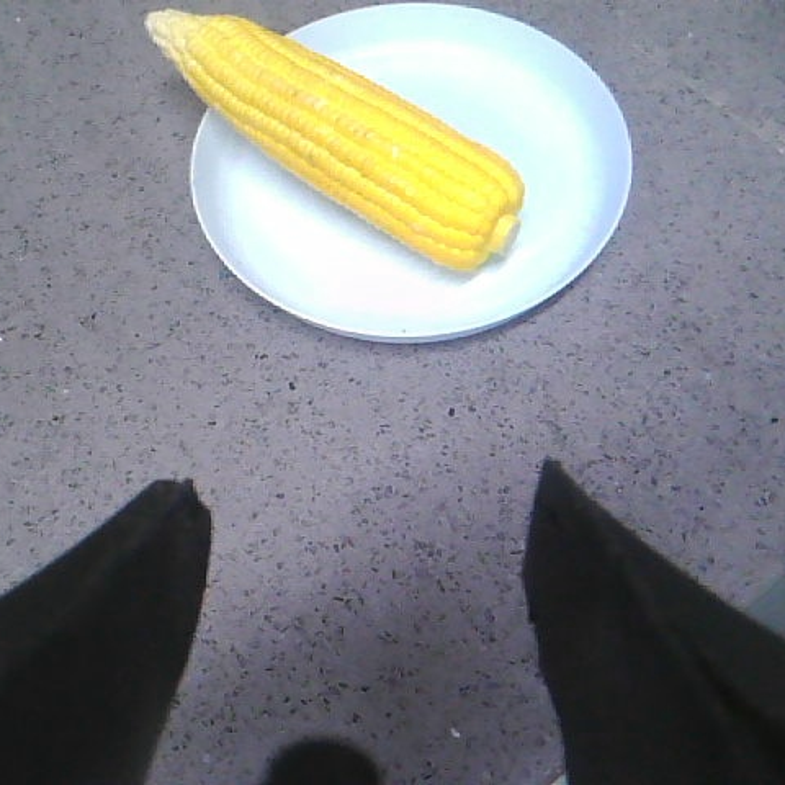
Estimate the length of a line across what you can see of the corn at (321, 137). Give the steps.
Real size ~ 4.5 cm
Endpoints: (300, 175), (359, 75)
Size in the image = sqrt((359 - 300)**2 + (175 - 75)**2) = 116 px
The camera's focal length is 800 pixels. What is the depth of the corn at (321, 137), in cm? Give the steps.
Depth = focal length * real size / size in the image = 800 * 4.5 / 116 = 31.0 cm
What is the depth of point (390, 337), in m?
0.294
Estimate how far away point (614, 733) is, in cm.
9.0
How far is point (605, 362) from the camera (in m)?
0.306
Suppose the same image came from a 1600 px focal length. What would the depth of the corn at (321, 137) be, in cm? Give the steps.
Depth = focal length * real size / size in the image = 1600 * 4.5 / 116 = 62.1 cm
